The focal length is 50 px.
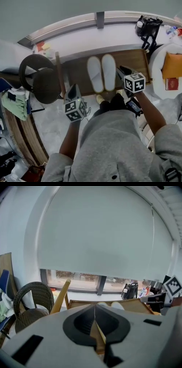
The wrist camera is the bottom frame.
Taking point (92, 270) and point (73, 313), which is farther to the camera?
point (92, 270)

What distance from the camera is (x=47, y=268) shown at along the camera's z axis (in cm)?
58.1

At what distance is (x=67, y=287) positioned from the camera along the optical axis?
10.66 inches

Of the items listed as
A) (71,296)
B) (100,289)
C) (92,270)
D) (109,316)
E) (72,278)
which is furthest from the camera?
(72,278)

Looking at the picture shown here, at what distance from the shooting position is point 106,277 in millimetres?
751

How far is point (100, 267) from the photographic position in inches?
25.14

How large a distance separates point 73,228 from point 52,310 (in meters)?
0.690

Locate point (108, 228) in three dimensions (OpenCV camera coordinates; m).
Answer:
(0.192, -0.545, 0.476)

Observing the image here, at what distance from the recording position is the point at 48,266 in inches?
22.53

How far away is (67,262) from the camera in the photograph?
0.581m

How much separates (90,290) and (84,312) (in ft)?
2.685

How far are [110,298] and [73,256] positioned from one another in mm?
812

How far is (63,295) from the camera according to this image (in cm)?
21.5

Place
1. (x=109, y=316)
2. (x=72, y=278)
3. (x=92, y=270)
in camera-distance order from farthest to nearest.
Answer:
(x=72, y=278) → (x=92, y=270) → (x=109, y=316)

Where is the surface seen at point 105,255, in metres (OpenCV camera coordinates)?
(0.164, -0.246, 0.591)

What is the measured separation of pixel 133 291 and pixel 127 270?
371 mm

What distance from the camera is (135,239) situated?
53.1cm

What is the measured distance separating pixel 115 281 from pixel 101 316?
3.856 ft

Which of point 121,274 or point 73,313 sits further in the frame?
point 121,274

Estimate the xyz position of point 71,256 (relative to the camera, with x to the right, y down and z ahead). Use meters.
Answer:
(-0.213, -0.224, 0.561)

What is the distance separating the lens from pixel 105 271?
66.3 centimetres

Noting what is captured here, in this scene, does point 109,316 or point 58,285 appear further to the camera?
point 58,285

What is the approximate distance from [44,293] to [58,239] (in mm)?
566
